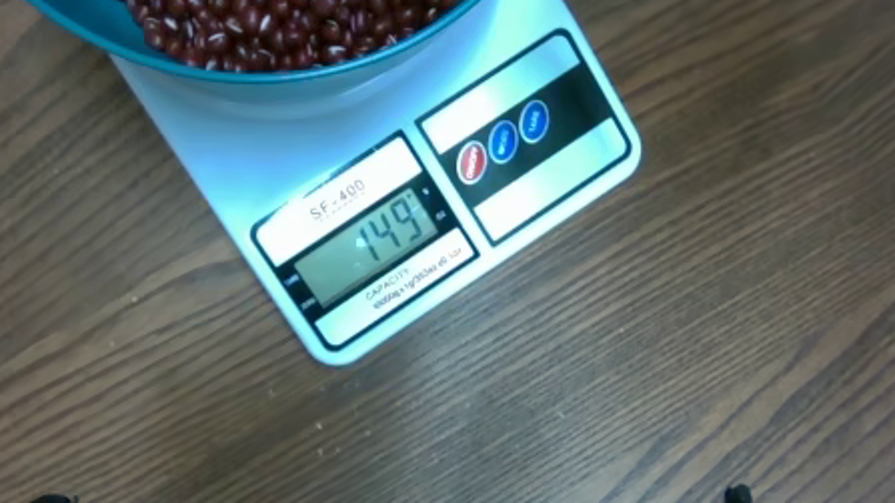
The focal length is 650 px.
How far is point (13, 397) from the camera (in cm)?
25.5
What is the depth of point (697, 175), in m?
0.272
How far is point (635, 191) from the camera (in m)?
0.271
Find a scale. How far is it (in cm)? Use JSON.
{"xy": [381, 185], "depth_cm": 24.3}
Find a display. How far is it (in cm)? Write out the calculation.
Pixel: (393, 229)
Opposite edges: (309, 285), (424, 208)
Span in the image = √((424 − 309)² + (285 − 208)²) = 138 px
Real span ≈ 5.2 cm
Depth = focal length × real span / span in the image = 650 × 5.2 / 138 = 24.5 cm
